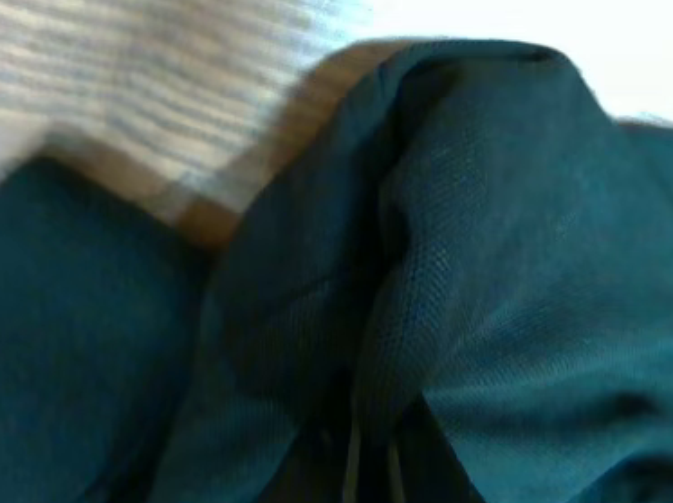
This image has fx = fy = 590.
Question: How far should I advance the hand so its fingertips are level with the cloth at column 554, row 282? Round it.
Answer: Estimated 5 cm.

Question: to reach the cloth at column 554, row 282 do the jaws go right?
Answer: yes

